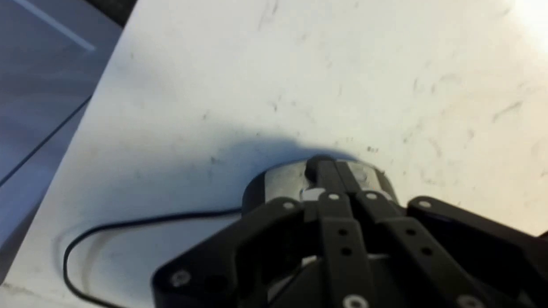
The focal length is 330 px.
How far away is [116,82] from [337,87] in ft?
0.606

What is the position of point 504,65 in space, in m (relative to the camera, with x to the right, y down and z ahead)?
(0.188, -0.072, 0.265)

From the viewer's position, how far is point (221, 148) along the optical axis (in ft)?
1.005

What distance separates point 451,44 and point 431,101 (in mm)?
48

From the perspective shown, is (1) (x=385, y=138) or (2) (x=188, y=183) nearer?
(1) (x=385, y=138)

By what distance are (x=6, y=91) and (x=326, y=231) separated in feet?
2.803

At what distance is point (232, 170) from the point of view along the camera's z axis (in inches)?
12.57

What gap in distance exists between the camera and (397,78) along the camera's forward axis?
0.269 m

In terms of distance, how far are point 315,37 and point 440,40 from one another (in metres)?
0.098

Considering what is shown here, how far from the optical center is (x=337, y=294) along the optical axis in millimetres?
70

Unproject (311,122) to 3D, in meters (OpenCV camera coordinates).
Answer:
(0.034, -0.028, 0.291)

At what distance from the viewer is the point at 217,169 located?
32.0 cm

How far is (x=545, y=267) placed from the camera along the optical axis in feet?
0.294

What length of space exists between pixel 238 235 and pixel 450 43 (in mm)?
241

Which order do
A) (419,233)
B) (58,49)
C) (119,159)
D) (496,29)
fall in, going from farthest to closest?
(58,49), (119,159), (496,29), (419,233)

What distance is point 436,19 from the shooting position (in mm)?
245

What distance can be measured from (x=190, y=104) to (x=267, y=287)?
0.675 feet

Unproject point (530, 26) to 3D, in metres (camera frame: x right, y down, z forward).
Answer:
(0.196, -0.098, 0.249)

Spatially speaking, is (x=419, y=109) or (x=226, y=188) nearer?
(x=419, y=109)

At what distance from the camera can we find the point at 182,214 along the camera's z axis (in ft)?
1.152

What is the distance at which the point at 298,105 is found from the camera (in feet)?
0.925

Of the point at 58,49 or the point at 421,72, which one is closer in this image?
the point at 421,72

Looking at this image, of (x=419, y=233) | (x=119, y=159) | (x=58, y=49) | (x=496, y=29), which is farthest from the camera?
(x=58, y=49)
